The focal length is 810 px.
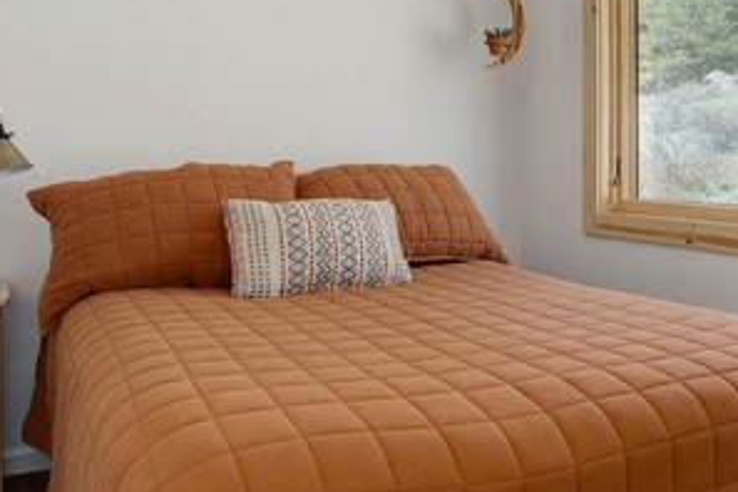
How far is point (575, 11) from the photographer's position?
3337 millimetres

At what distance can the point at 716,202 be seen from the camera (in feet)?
9.42

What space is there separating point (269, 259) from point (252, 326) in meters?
0.46

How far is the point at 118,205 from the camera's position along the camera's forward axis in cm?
251

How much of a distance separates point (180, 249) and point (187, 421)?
4.09 ft

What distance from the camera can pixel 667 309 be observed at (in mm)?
2034

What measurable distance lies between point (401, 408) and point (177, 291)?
1.23m

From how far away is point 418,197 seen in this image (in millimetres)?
2887

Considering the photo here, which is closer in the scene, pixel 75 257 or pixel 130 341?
pixel 130 341

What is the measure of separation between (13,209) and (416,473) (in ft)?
7.07

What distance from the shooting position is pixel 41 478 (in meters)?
2.94

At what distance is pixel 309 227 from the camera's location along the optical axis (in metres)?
2.46

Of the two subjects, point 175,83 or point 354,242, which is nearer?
point 354,242

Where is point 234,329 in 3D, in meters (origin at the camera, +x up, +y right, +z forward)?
(-0.18, -0.30, 1.92)

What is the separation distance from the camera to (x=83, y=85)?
293 cm

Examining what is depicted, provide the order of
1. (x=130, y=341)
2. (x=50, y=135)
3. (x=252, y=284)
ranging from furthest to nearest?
(x=50, y=135) > (x=252, y=284) > (x=130, y=341)

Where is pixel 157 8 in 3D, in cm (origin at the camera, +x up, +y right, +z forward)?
(89, -78, 301)

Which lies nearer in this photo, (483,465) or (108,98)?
(483,465)

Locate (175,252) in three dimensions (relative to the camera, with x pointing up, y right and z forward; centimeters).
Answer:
(-1, -57, 247)

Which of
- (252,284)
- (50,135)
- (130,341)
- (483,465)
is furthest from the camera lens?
(50,135)

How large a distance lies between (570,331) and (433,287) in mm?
689

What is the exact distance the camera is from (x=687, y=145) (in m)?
3.01

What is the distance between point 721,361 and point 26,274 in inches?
90.4
